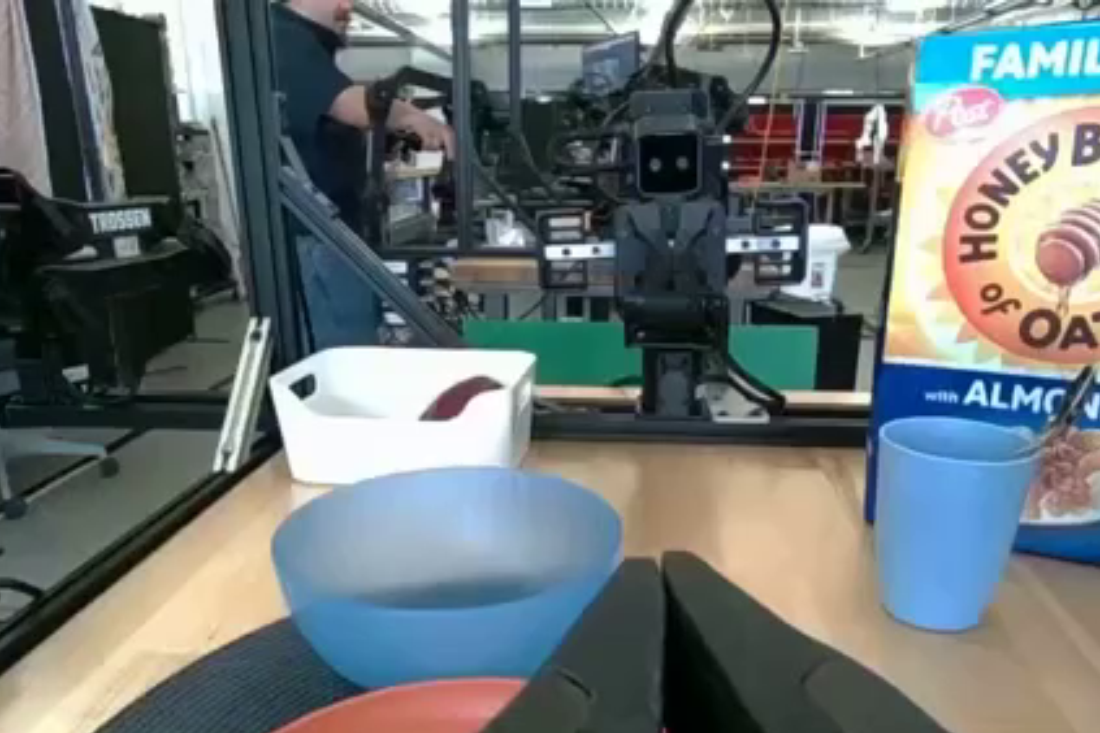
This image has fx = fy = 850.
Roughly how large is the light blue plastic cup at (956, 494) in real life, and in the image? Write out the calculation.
True size ~ 11.5 cm
Edge pixels: (948, 630), (961, 420)
Apparent size = sqrt((961 - 948)**2 + (630 - 420)**2) = 210 px
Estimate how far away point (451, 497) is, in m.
0.496
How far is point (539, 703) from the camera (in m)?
0.068
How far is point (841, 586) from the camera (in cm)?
50.6
